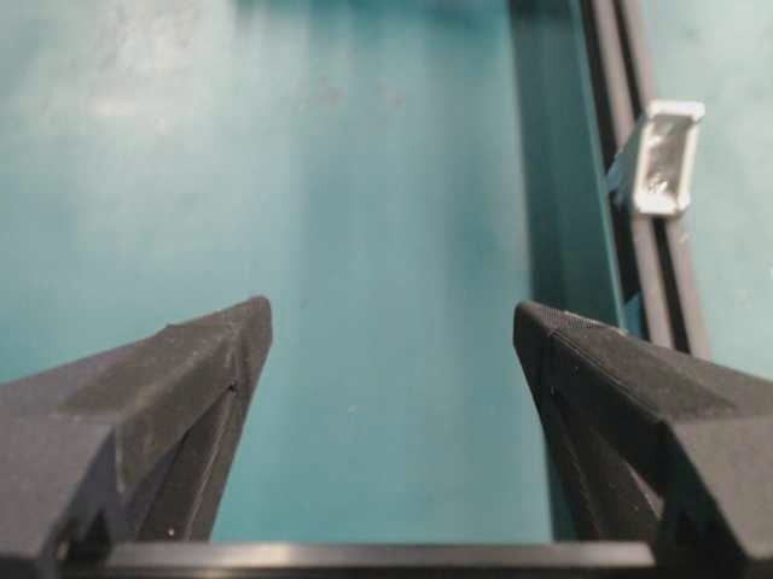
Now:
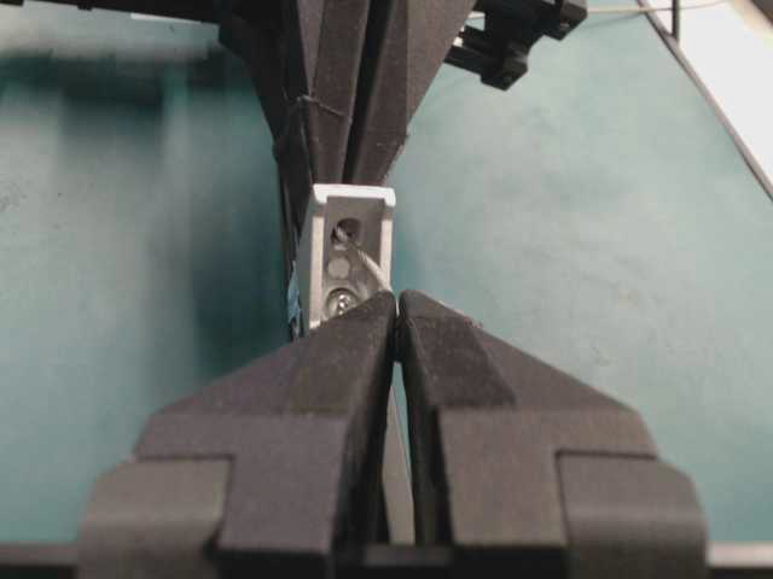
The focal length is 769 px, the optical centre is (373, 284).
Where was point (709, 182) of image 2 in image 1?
out of view
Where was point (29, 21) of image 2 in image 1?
out of view
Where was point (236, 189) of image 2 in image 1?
[551, 86]
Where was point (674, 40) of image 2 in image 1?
out of view
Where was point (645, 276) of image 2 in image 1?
out of view
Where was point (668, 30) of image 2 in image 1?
out of view
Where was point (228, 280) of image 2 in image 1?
[553, 154]
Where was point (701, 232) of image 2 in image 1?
out of view
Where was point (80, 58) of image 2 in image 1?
out of view
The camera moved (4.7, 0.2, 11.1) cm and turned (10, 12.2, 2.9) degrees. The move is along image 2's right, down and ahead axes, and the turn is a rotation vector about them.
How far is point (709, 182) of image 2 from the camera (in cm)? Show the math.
In image 1: out of view, so can't triangulate
Estimated depth ≈ 31.7 cm
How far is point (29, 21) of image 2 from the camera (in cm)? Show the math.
In image 1: out of view, so can't triangulate
Estimated depth ≈ 29.3 cm
